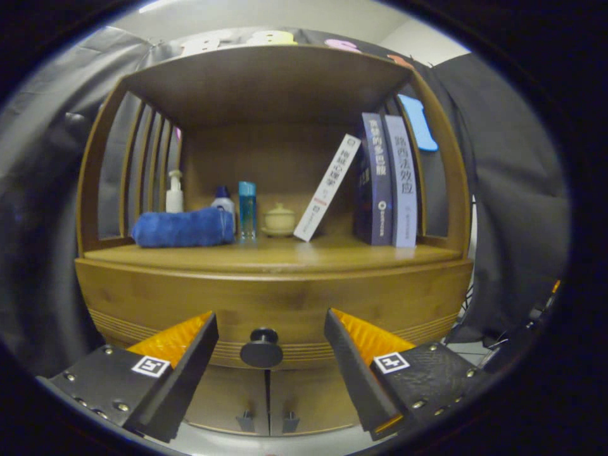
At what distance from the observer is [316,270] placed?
20.0cm

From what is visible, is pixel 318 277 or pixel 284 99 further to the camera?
pixel 284 99

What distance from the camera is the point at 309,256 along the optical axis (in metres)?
0.251

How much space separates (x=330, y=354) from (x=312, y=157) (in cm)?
53.7

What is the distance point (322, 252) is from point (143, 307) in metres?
0.238

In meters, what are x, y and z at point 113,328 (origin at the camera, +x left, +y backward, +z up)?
(0.248, -0.153, -0.155)

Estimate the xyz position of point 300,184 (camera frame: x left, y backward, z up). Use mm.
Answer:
(7, -556, 136)

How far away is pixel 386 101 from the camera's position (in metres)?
0.374

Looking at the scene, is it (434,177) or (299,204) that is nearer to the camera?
(299,204)

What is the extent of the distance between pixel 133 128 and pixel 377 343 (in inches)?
19.63

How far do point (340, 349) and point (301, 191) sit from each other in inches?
19.42

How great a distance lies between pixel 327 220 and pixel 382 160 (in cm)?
27.5

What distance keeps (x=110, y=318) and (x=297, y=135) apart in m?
0.640

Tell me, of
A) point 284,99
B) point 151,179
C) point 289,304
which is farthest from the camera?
point 284,99

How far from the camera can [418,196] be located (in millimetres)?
333

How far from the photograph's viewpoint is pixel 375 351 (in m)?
0.086

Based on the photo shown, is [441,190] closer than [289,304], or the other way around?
[289,304]

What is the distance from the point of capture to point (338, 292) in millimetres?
186

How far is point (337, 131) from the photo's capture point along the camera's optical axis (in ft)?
1.862

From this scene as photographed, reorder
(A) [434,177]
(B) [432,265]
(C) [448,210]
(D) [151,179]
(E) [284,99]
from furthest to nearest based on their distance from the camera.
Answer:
(A) [434,177]
(E) [284,99]
(D) [151,179]
(C) [448,210]
(B) [432,265]

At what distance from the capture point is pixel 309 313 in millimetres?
184

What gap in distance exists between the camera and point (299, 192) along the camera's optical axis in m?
0.556

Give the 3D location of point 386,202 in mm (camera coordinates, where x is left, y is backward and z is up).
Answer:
(-136, -323, 48)
